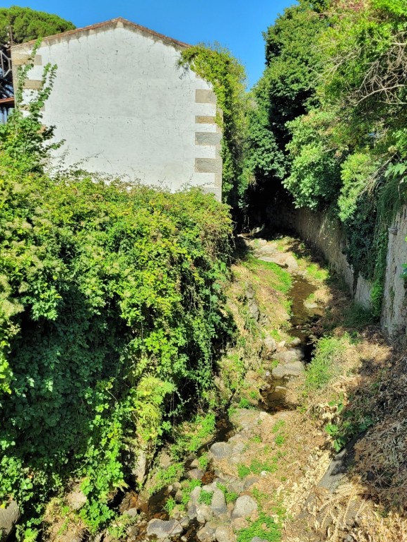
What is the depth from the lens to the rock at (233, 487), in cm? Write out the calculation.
Edge pixels: (220, 481), (243, 490)
Actual span across the line of sight ≈ 39.1 cm
Span in the image = √((243 − 220)² + (490 − 481)²) = 25 px
Focal length ≈ 390 px
Depth = focal length × actual span / span in the image = 390 × 39.1 / 25 = 610.0 cm
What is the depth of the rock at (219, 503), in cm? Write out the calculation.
Edge pixels: (215, 488), (220, 515)
Actual span across the line of sight ≈ 40.8 cm
Span in the image = √((220 − 215)² + (515 − 488)²) = 27 px
Depth = focal length × actual span / span in the image = 390 × 40.8 / 27 = 589.3 cm
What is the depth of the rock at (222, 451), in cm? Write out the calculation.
Edge pixels: (209, 450), (232, 450)
Actual span across the line of sight ≈ 39.3 cm
Span in the image = 232 − 209 = 23 px
Depth = focal length × actual span / span in the image = 390 × 39.3 / 23 = 666.4 cm
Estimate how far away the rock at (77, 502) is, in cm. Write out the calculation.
Edge pixels: (66, 500), (87, 500)
Actual span across the line of sight ≈ 26.0 cm
Span in the image = 87 − 66 = 21 px
Depth = focal length × actual span / span in the image = 390 × 26.0 / 21 = 482.9 cm
